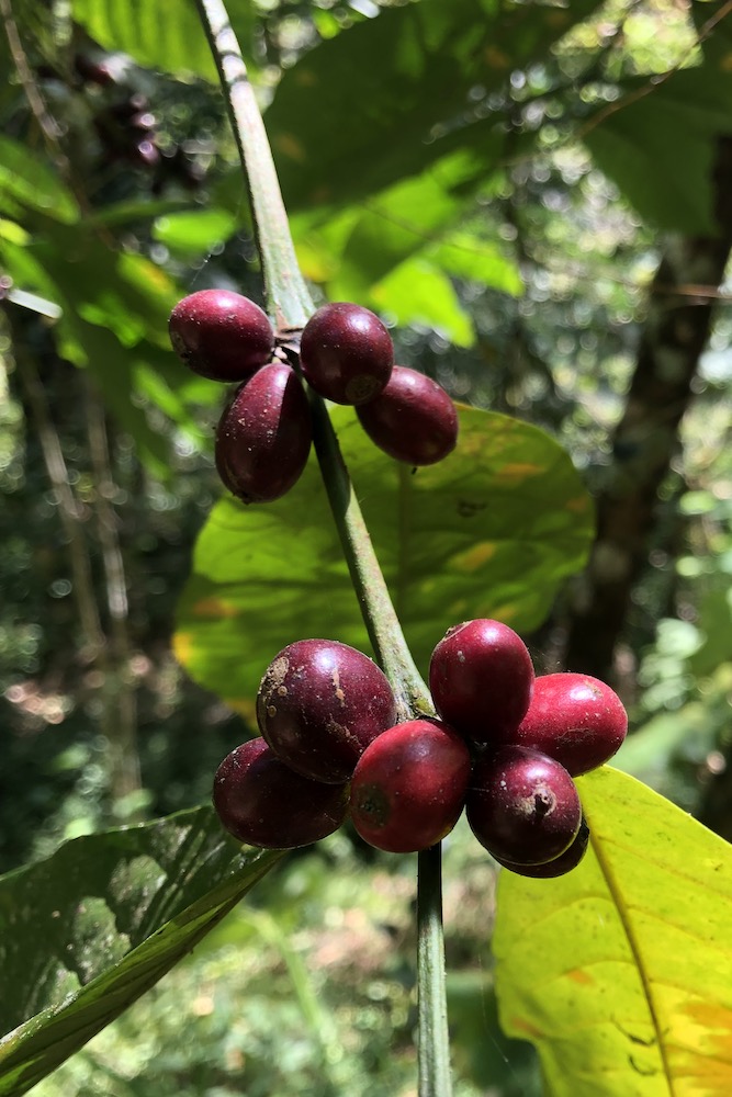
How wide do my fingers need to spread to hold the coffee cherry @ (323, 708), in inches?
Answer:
Roughly 0.6 inches
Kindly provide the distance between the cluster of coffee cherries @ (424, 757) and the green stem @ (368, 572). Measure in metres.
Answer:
Roughly 0.021 metres
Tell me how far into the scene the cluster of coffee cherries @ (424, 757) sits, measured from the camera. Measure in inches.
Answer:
Roughly 4.7 inches
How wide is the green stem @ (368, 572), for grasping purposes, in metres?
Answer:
Roughly 0.003 metres
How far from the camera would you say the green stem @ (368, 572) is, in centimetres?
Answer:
Roughly 12.9 centimetres
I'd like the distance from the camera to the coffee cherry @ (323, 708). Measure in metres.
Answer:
Roughly 0.122 metres
